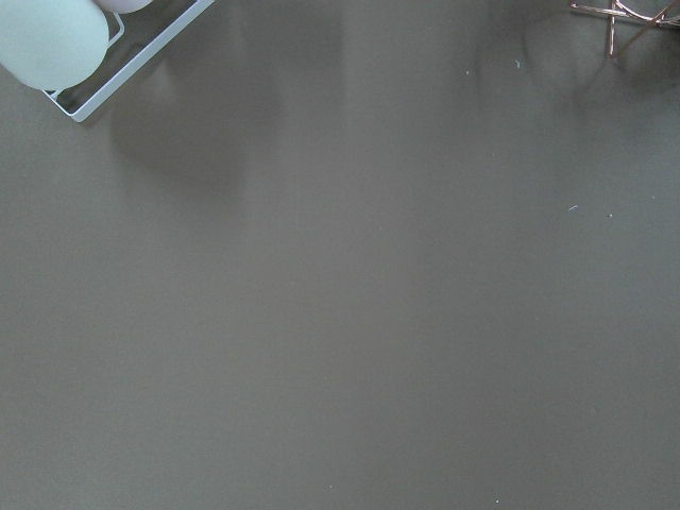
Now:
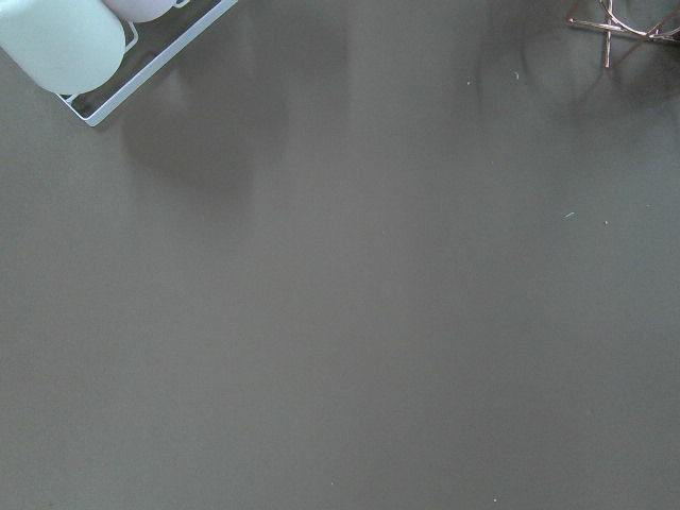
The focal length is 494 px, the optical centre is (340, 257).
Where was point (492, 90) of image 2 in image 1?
[493, 80]
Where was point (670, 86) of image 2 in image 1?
[676, 73]
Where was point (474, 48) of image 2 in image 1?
[474, 36]
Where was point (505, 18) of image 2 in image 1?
[505, 5]
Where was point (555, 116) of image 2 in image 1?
[557, 105]
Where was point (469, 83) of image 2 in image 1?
[469, 72]
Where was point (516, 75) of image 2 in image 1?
[518, 64]
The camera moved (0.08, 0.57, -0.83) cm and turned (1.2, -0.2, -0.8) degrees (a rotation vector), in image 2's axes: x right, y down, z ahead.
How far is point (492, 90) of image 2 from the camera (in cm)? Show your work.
In image 1: (493, 80)
Lens distortion: small
Corrected for the turn = (493, 80) rotated by (-1.2, 0.2, 0.8) degrees = (496, 94)
Shift in x = 496 - 492 = 4 px, too small to triangulate
Depth: about 42.2 cm
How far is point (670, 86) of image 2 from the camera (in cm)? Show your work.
In image 1: (676, 73)
Lens distortion: small
Corrected for the turn = (676, 73) rotated by (-1.2, 0.2, 0.8) degrees = (678, 89)
Shift in x = 678 - 670 = 8 px, too small to triangulate
Depth: about 43.5 cm
